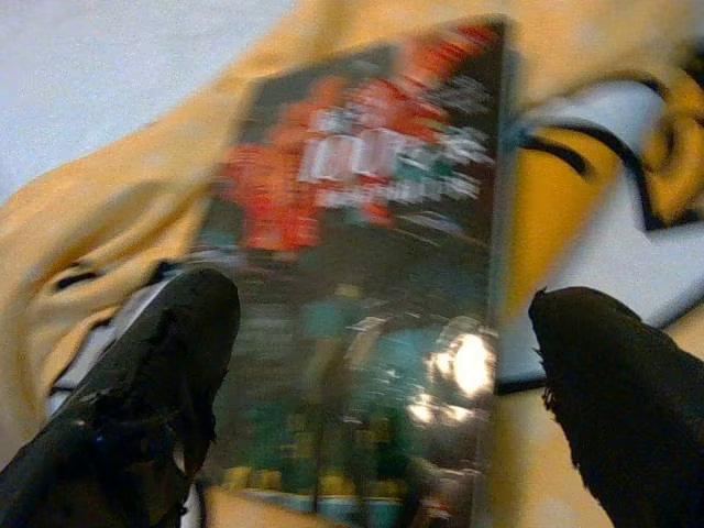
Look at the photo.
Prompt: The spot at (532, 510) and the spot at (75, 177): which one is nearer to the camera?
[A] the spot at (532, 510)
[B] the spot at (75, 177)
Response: A

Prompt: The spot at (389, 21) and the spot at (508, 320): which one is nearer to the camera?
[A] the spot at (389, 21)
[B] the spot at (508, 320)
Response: B

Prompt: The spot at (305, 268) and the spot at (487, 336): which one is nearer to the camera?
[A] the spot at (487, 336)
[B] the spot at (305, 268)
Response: A

